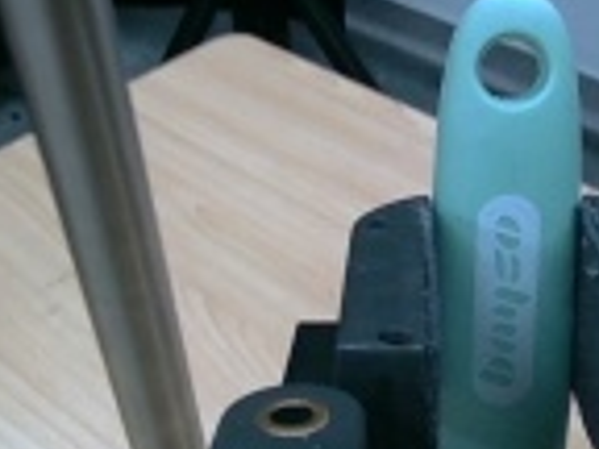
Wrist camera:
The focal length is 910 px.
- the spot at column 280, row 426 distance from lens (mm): 71
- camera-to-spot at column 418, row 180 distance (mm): 621
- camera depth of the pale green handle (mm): 104
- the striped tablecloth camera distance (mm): not in the image
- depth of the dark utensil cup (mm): not found
